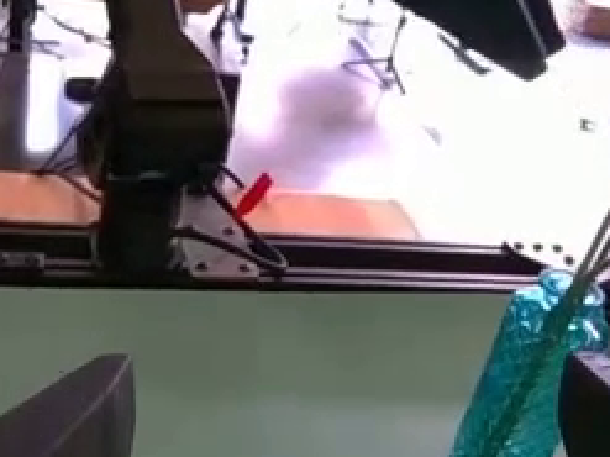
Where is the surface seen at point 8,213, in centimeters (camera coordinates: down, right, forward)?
(-1.1, -22.9, 61.9)

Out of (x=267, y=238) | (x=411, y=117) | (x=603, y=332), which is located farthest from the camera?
(x=411, y=117)

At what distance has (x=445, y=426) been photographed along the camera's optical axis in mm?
506

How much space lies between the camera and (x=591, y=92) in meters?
4.16

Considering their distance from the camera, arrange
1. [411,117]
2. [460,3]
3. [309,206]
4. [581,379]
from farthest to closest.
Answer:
[411,117], [309,206], [460,3], [581,379]

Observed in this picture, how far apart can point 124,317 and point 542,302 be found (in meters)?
0.27

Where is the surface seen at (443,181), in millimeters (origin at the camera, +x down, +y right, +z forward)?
(-168, 498, 2933)

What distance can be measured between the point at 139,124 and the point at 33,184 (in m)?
0.23

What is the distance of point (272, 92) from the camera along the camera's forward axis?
11.190ft

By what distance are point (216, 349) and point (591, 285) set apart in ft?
0.78

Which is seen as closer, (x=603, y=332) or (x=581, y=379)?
(x=581, y=379)

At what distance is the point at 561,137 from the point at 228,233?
131.31 inches

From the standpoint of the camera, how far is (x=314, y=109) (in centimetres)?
330.4

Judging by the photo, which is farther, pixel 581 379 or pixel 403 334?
pixel 403 334

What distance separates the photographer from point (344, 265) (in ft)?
2.17

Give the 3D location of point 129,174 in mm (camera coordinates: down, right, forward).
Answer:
(-35, -114, 521)

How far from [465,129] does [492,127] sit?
0.19 meters

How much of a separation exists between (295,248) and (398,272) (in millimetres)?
87

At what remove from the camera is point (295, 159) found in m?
2.82

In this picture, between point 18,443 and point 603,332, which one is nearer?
point 18,443

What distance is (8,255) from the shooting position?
54.9cm

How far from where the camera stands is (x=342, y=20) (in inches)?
178.19

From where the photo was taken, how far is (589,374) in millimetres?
102
